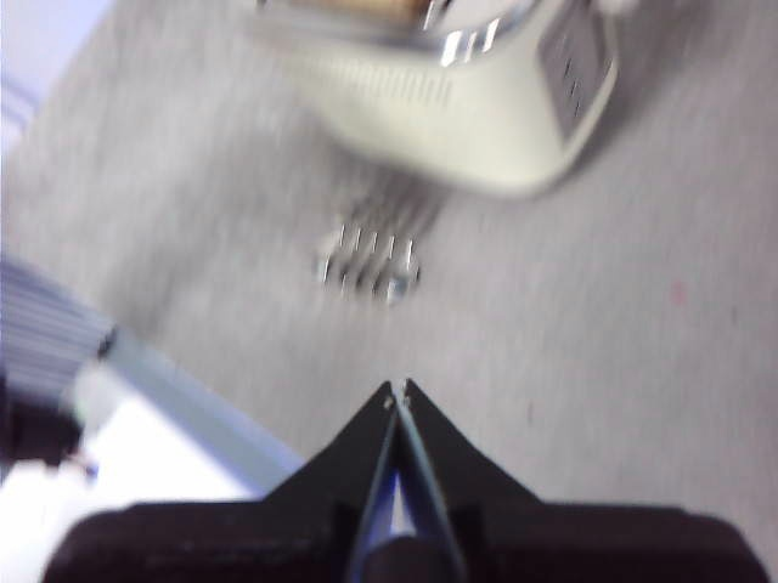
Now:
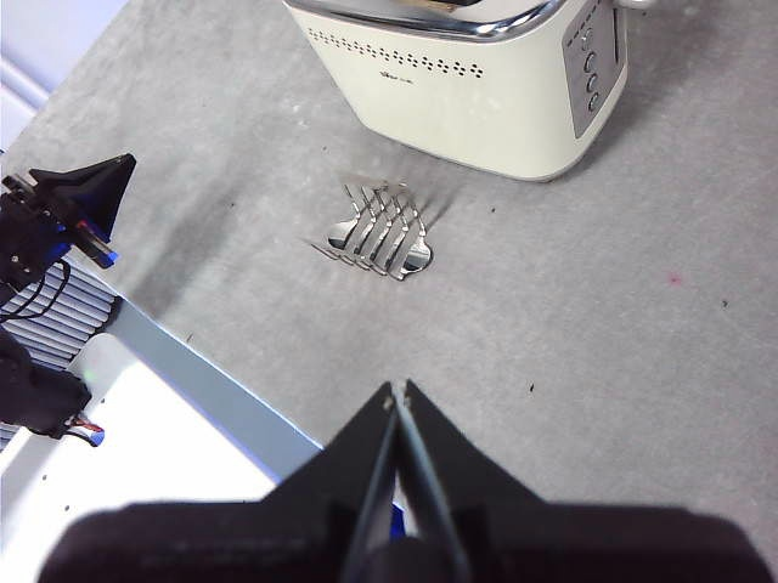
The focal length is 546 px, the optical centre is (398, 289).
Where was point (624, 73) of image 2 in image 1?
[613, 67]
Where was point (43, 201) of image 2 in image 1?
moved
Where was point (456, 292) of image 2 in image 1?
[448, 309]
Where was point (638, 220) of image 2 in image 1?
[636, 225]
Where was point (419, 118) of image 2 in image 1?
[399, 128]
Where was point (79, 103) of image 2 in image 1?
[58, 124]
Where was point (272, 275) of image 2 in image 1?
[259, 297]
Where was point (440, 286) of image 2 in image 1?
[431, 303]
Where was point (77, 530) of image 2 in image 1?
on the gripper
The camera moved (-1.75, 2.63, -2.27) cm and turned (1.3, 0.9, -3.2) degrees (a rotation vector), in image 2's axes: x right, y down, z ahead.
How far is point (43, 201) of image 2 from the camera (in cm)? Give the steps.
Match in image 1: it moved, so can't triangulate
Depth by eye ~ 44.8 cm
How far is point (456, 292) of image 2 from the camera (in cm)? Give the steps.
Match in image 1: (448, 309)
Lens distortion: small
Without the rotation = (448, 309) rotated by (-1.3, -0.9, 3.2) degrees = (438, 324)
Shift in y = 324 - 292 = 32 px
Pixels from centre = 324 - 289 = 35 px
Depth = (focal length * move down - pixels from centre * move ahead) / shift = (546 * 2.63 - 35 * (-2.27)) / 32 = (1435.98 - (-79.45)) / 32 = 1515.43 / 32 = 47.4 cm
